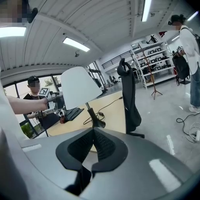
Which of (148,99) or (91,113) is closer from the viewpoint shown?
(91,113)

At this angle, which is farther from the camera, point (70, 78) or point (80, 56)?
point (80, 56)

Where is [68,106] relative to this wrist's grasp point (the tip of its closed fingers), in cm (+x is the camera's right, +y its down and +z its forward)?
(-11.5, -2.0, 12.3)

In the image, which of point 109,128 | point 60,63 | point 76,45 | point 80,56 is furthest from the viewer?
point 80,56

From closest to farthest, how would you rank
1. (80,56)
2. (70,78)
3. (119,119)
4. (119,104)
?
(70,78) < (119,119) < (119,104) < (80,56)

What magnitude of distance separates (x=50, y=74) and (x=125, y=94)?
11.020ft

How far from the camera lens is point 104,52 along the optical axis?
9.558ft

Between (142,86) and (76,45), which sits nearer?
(76,45)

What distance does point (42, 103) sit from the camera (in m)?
0.243

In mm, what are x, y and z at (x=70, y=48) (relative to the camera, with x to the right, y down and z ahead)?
(-1134, -2078, 1724)

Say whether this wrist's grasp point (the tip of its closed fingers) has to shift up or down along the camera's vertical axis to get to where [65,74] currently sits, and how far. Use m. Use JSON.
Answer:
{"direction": "up", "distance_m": 0.161}

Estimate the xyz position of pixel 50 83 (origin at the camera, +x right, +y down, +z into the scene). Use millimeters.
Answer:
(-2362, -795, 2189)

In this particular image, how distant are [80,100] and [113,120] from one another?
0.843ft

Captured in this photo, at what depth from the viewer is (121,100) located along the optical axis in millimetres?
605

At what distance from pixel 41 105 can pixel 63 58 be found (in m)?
2.997

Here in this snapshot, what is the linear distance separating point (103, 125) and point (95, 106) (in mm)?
457

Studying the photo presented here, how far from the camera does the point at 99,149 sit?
0.087 meters

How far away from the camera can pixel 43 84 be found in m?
1.883

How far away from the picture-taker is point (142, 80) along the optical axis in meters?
2.782

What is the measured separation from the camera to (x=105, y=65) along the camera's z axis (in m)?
4.878

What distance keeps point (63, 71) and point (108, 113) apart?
3.588m

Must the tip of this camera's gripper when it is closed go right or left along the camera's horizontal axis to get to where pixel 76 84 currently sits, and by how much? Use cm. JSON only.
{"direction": "left", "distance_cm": 7.4}

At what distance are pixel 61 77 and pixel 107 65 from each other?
5.591 m

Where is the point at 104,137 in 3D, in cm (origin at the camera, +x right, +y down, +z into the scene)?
(0.7, 5.4, 7.7)

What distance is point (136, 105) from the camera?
1.697 meters

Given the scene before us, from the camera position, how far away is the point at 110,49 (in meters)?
2.771

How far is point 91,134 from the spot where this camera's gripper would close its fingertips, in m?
0.016
